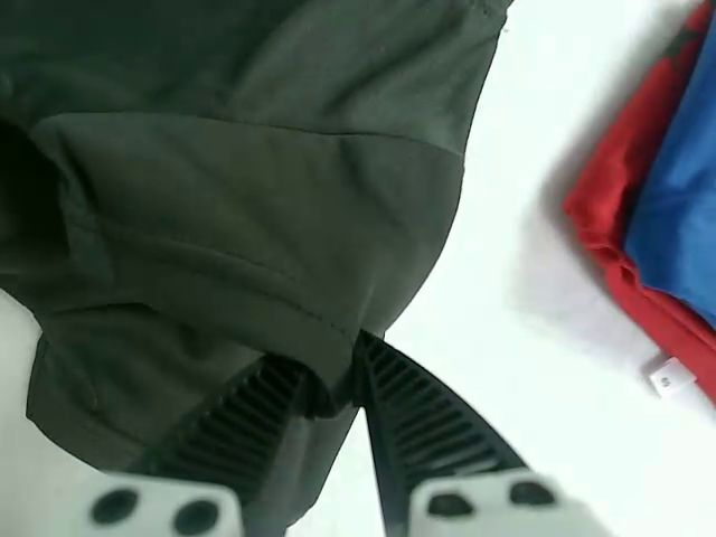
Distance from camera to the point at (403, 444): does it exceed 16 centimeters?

no

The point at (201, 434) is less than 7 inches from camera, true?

yes

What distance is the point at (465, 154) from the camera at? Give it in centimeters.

21.3 centimeters

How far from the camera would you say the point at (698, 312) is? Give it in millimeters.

179 millimeters

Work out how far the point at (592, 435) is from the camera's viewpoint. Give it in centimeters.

22.1 centimeters

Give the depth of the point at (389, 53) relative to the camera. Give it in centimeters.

19.9 centimeters

